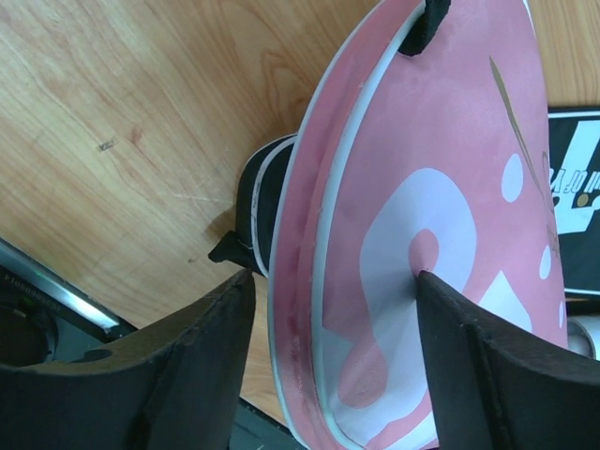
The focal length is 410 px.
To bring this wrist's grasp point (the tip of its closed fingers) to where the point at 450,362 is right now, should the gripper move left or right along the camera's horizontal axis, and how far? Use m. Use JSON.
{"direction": "right", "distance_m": 0.025}

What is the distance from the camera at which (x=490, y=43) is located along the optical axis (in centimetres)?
14.4

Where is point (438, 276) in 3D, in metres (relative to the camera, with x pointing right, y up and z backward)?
(0.051, -0.019, -0.145)

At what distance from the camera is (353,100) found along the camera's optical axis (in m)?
0.11

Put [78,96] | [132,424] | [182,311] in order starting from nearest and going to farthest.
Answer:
[132,424] → [182,311] → [78,96]

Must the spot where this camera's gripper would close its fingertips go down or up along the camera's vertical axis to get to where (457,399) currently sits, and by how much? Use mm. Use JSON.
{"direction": "down", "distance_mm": 24}

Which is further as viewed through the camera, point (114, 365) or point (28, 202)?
point (28, 202)

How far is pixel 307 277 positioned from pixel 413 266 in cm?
4.6

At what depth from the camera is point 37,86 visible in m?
0.20

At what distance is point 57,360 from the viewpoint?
0.25 m

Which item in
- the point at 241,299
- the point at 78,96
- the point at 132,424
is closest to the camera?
the point at 132,424

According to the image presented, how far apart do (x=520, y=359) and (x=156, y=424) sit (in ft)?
0.21

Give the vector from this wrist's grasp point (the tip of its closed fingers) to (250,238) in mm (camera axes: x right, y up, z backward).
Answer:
(-41, 11, -87)

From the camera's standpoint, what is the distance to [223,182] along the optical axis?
0.24 meters

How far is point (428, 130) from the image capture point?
5.11 inches

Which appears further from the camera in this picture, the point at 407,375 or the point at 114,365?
the point at 407,375

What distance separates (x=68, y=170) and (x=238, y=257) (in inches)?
3.83

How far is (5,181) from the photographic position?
211mm

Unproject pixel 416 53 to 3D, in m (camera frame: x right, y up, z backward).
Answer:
(0.035, 0.052, -0.119)

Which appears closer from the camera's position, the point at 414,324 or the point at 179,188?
the point at 414,324

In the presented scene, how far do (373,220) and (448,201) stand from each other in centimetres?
3.8

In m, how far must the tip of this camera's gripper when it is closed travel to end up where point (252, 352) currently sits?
0.19

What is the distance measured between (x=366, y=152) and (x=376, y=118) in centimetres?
1.0

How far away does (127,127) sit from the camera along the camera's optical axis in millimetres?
213

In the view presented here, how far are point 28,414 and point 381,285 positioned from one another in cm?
9.9

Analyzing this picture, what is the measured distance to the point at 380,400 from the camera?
0.14m

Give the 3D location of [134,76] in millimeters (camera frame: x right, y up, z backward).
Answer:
(-79, 71, -203)
